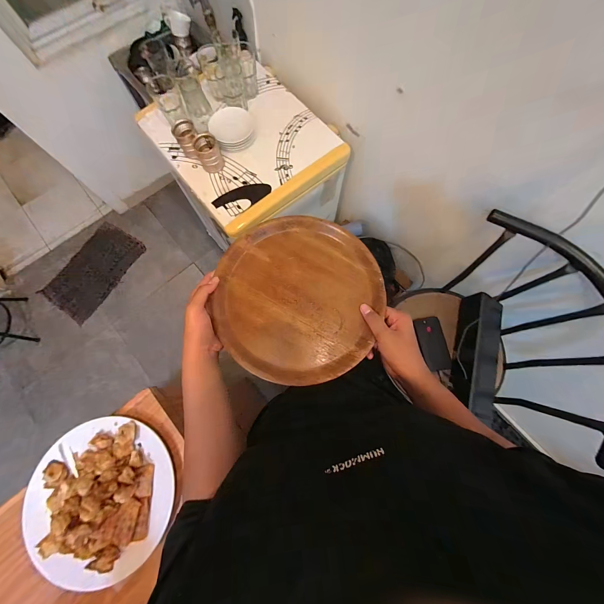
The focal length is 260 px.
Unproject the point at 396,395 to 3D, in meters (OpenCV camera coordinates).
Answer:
(0.152, 0.150, 0.414)

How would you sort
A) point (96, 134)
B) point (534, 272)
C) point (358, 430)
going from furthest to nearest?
1. point (96, 134)
2. point (534, 272)
3. point (358, 430)

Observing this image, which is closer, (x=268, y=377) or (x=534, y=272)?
(x=268, y=377)

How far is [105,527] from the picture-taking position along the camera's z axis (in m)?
0.412

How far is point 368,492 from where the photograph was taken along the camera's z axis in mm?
395

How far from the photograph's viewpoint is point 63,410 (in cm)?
145.6

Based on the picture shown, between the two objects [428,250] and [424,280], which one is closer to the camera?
[428,250]

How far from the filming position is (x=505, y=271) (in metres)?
0.721

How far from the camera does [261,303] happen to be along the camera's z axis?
449mm

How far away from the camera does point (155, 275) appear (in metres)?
1.593

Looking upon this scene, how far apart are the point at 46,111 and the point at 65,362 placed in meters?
1.268

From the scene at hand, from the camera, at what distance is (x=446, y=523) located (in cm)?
33.2

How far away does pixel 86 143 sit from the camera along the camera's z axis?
1.282 meters

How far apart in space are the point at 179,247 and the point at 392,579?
68.45 inches

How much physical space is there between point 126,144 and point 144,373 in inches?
50.38

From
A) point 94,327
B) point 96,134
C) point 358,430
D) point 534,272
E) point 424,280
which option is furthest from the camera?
point 94,327

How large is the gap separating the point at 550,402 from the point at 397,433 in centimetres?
48.2

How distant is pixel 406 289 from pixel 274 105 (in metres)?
0.892

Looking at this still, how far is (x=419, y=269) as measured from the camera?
109.0 centimetres

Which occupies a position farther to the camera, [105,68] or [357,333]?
[105,68]

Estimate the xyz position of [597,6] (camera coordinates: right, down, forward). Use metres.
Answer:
(0.504, -0.504, 0.437)

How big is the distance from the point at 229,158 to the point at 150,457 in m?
0.867

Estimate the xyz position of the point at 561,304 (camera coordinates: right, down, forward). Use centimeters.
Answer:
(66.7, 0.5, 65.9)
